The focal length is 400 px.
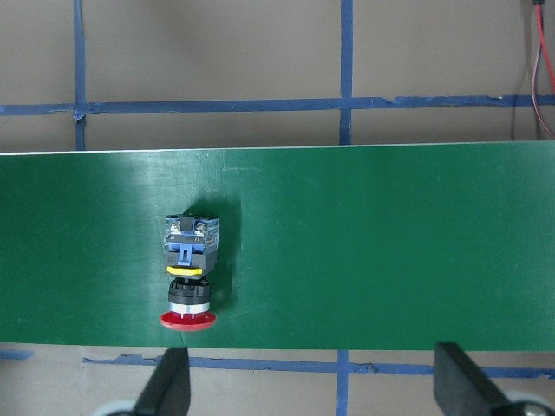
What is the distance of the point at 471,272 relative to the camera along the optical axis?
289 millimetres

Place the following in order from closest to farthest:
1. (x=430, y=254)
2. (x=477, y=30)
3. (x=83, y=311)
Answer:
(x=430, y=254)
(x=83, y=311)
(x=477, y=30)

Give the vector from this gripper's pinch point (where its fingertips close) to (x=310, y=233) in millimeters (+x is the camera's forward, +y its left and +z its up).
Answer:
(136, -11, 39)

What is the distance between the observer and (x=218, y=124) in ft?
1.192

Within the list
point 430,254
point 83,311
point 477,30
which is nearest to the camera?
point 430,254

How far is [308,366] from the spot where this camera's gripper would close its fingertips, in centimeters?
23.3

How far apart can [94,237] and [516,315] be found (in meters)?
0.316

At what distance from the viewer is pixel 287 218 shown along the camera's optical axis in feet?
0.973

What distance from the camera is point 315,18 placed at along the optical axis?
350 mm

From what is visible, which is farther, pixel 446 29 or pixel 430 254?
pixel 446 29

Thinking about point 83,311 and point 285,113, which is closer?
point 83,311

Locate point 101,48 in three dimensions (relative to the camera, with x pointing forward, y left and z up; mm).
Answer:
(367, 162, 145)

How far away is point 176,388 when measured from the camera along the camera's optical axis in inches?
5.05

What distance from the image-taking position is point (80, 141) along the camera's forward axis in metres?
0.375

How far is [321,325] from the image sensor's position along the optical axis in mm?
298

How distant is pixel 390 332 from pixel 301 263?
0.269 ft

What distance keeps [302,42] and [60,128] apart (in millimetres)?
236

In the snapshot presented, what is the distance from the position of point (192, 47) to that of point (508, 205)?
11.34 inches

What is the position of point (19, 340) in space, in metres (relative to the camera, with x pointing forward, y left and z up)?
(0.315, 0.204, -0.104)

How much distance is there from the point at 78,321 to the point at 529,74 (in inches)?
16.49

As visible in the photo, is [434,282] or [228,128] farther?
[228,128]

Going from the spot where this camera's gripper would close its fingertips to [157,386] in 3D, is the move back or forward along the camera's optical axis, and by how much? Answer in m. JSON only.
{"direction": "back", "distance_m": 0.043}

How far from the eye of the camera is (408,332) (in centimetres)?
29.3

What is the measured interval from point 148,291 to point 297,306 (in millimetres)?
114

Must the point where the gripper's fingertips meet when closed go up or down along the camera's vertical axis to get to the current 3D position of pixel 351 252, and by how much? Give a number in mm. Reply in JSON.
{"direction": "up", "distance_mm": 25}

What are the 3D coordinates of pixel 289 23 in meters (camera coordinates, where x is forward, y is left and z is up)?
(0.352, -0.009, 0.161)

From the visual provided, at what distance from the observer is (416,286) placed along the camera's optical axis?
0.292m
